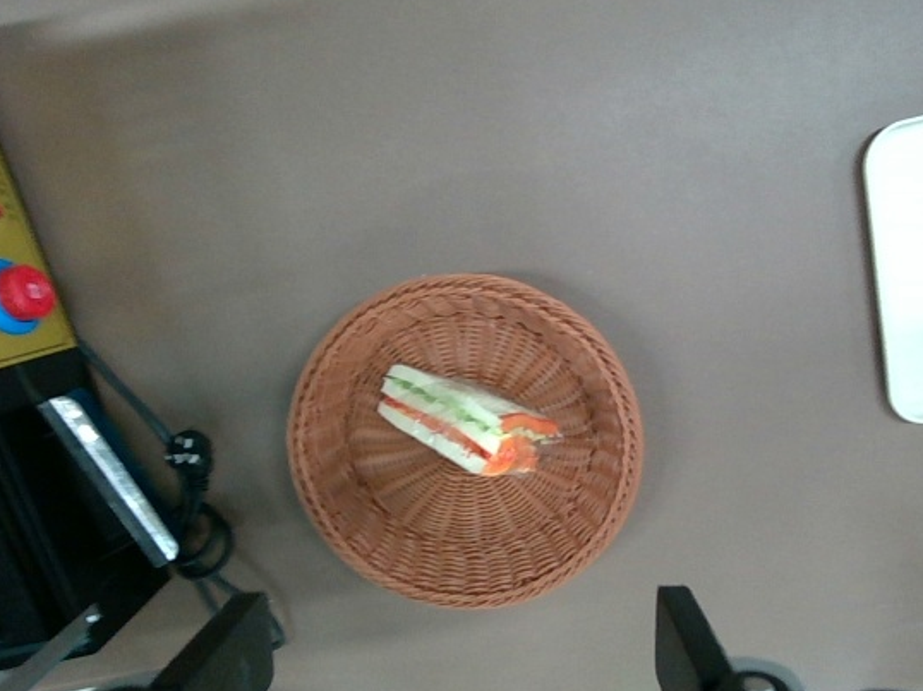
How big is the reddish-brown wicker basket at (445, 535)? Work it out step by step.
Physical span ~ 29.8 cm
Edge pixels: (289, 440), (642, 440)
Span in pixels = 642 - 289 = 353 px
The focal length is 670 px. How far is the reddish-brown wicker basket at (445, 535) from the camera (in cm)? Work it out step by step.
Depth = focal length * physical span / span in pixels = 670 * 29.8 / 353 = 56.6 cm
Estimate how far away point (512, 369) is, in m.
0.58
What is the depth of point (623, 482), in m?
0.57
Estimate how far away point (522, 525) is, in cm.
61.7
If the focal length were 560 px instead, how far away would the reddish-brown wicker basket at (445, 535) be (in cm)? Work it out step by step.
Depth = focal length * physical span / span in pixels = 560 * 29.8 / 353 = 47.3 cm
